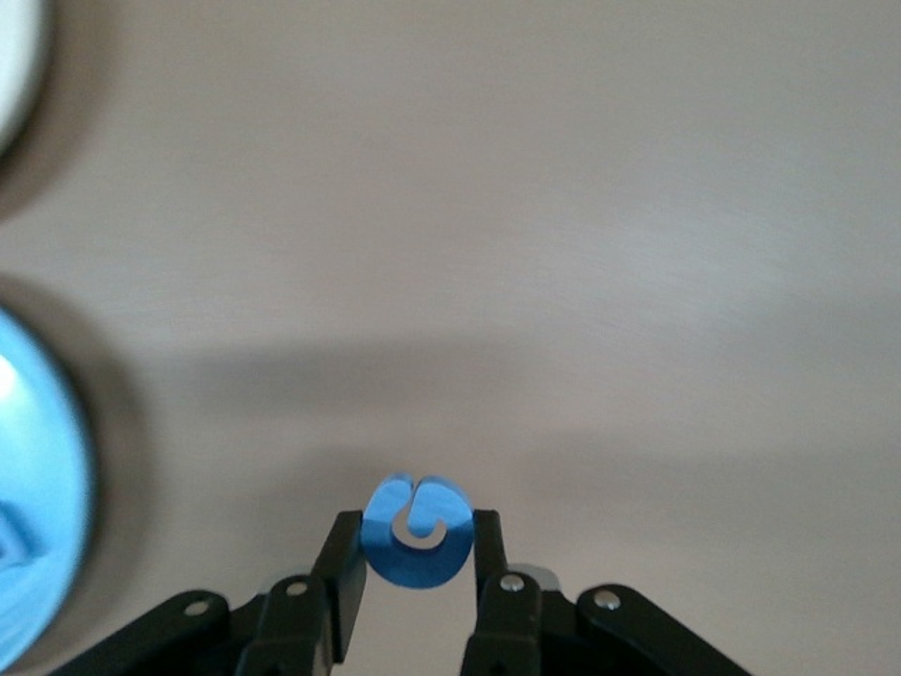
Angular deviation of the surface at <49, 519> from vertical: 86 deg
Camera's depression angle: 84 deg
